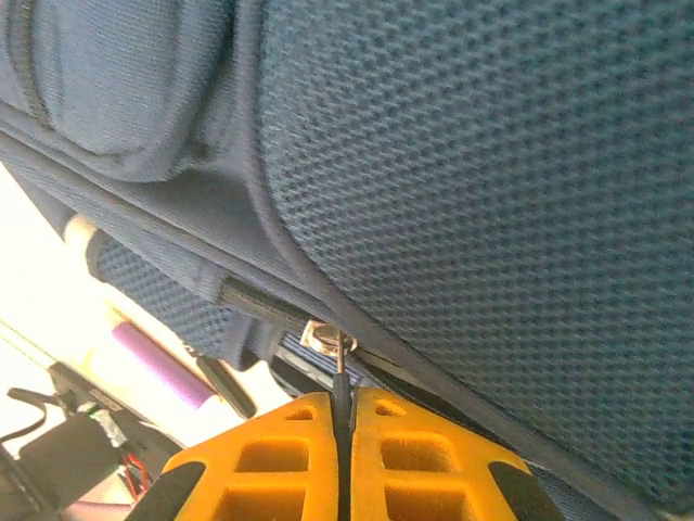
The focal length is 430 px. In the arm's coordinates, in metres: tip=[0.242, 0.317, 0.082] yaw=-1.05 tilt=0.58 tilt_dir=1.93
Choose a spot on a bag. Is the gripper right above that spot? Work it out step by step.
Bag: at (488, 163)
Spot straight below the gripper: (378, 379)
Offset right in the picture ~ 0.022 m
Offset up in the picture ~ 0.055 m
Picture right, in the arm's axes = (cos(yaw), sin(yaw)) = (cos(-1.05), sin(-1.05)) = (0.498, -0.867)
Picture up, in the arm's axes = (-sin(yaw), cos(yaw)) = (0.867, 0.498)
Move = offset right * picture right + offset up * picture up = 0.022 * (0.498, -0.867) + 0.055 * (0.867, 0.498) = (0.059, 0.008) m
New position = tip + move = (0.242, 0.317) + (0.059, 0.008) = (0.301, 0.325) m
Distance to move = sqrt(0.059**2 + 0.008**2) = 0.060 m
Lined up (within 0.02 m)? 0.060 >= 0.02, so no
